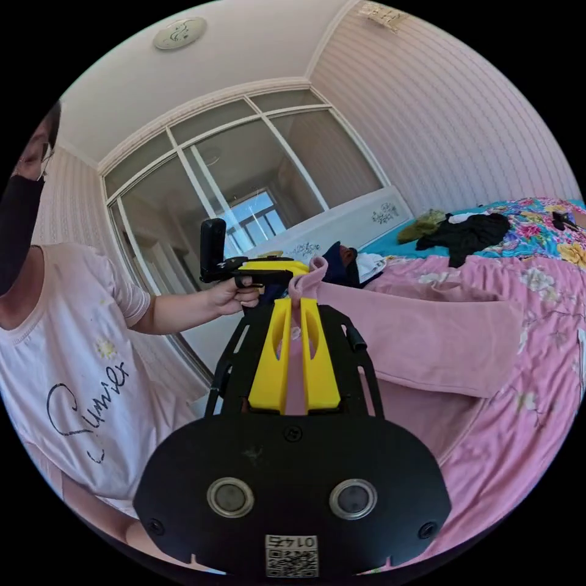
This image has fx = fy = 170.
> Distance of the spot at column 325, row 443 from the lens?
Depth: 0.040 metres.
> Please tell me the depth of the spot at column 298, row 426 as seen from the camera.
0.046 metres from the camera.
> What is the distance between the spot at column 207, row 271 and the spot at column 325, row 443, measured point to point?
About 0.307 metres.
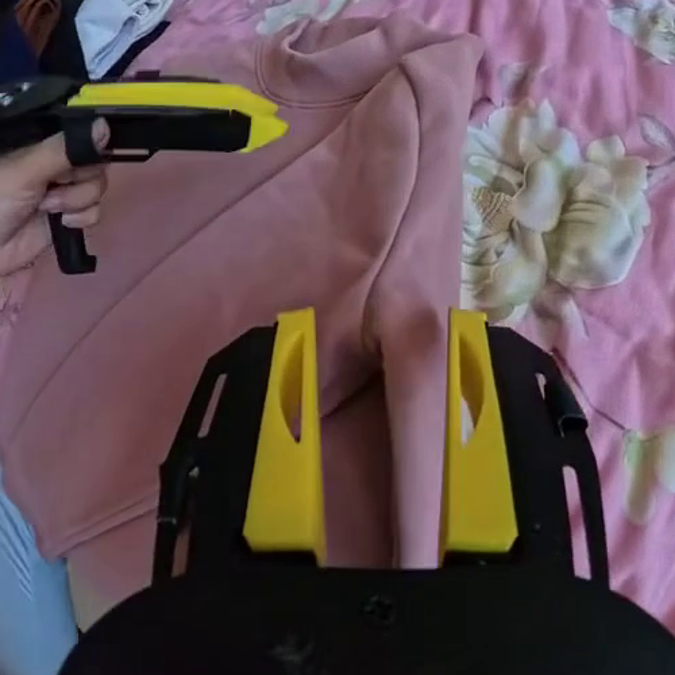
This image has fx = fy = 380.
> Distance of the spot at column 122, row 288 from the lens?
Depth: 0.269 metres.
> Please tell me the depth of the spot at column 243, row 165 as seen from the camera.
0.264 metres from the camera.
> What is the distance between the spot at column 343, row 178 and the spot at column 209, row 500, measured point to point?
About 0.197 metres.
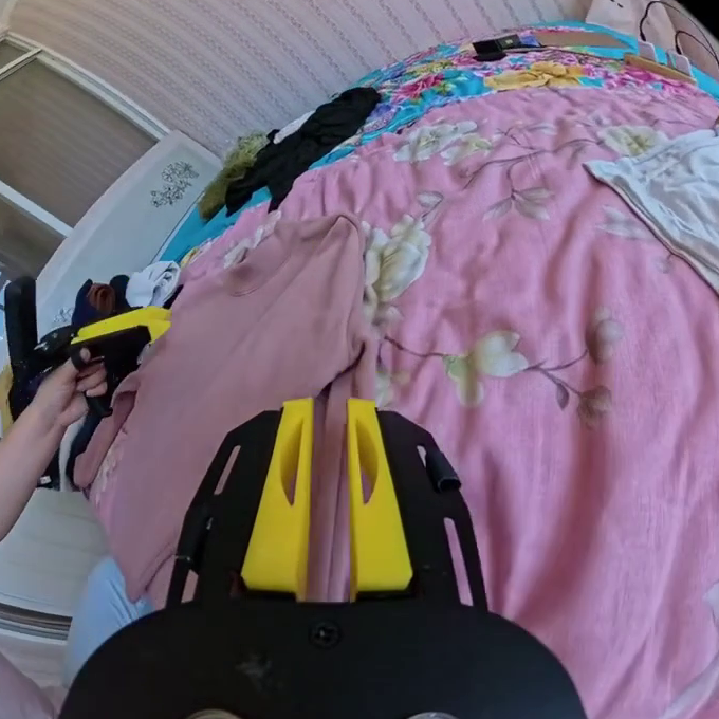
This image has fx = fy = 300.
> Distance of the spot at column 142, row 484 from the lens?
Depth: 0.306 metres.
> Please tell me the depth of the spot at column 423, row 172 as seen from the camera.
0.302 metres from the camera.
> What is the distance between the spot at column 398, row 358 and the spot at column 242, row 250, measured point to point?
About 0.412 metres.
